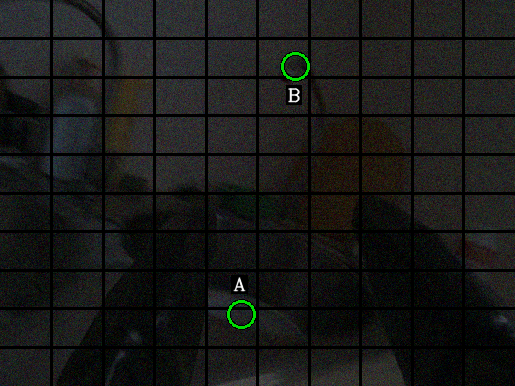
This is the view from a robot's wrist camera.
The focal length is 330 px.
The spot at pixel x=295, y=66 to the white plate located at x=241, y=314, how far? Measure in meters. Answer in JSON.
{"result_m": 0.454}

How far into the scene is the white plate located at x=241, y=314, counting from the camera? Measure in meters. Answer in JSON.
{"result_m": 0.553}

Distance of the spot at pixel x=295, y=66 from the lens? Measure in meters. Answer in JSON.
{"result_m": 0.604}

